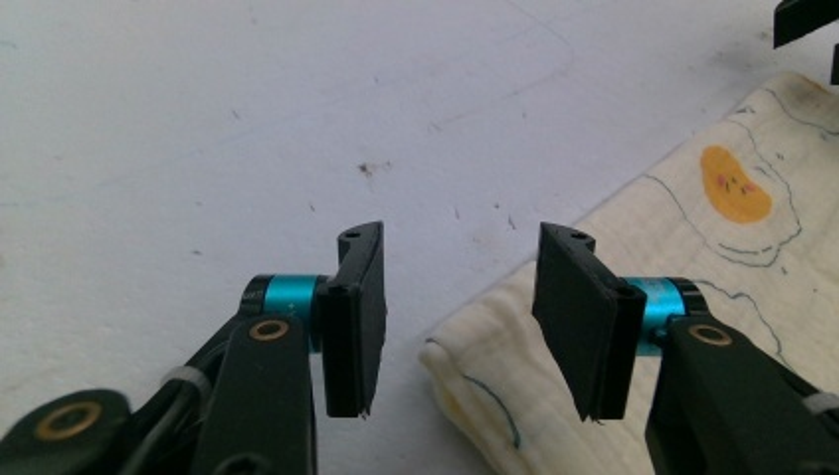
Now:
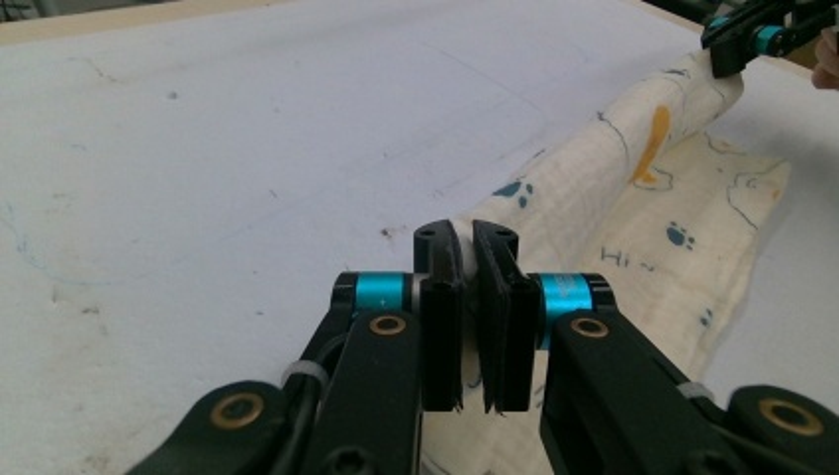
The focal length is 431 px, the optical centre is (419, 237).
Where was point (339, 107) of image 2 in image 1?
[329, 23]
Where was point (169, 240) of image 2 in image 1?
[100, 159]
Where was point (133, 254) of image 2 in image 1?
[53, 172]
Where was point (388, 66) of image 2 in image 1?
out of view
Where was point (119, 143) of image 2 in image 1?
[59, 44]
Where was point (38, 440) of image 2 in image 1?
out of view
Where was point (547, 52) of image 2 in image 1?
out of view
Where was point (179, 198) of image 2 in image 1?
[120, 112]
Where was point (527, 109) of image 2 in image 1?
[552, 41]
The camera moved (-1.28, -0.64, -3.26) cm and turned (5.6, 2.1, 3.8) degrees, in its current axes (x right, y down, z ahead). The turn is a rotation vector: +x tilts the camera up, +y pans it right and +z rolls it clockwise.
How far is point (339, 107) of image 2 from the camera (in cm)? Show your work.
In image 1: (329, 23)
Lens distortion: small
Corrected for the turn = (329, 23) rotated by (-5.6, -2.1, -3.8) degrees = (304, 78)
Shift in x = 304 - 339 = -35 px
Pixels from centre = 304 - 419 = -115 px
Depth = (focal length * move right - pixels from centre * move ahead) / shift = (431 * (-1.28) - (-115) * (-3.26)) / (-35) = (-551.68 - 374.9) / (-35) = -926.58 / (-35) = 26.5 cm
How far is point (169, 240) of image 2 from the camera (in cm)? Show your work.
In image 1: (100, 159)
Lens distortion: small
Corrected for the turn = (100, 159) rotated by (-5.6, -2.1, -3.8) degrees = (75, 222)
Shift in x = 75 - 169 = -94 px
Pixels from centre = 75 - 419 = -344 px
Depth = (focal length * move right - pixels from centre * move ahead) / shift = (431 * (-1.28) - (-344) * (-3.26)) / (-94) = (-551.68 - 1121.44) / (-94) = -1673.12 / (-94) = 17.8 cm
